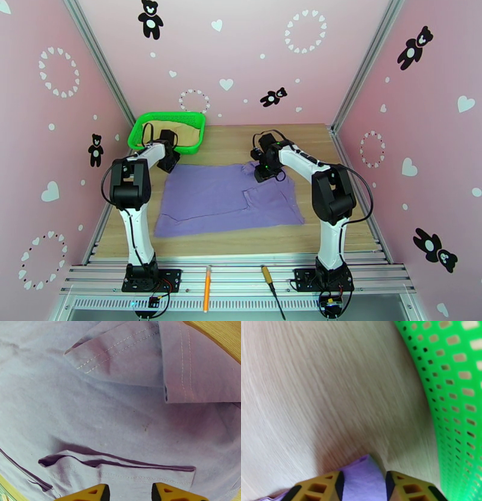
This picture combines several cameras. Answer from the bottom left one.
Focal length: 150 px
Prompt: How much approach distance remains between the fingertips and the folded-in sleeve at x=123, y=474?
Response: Estimated 0.044 meters.

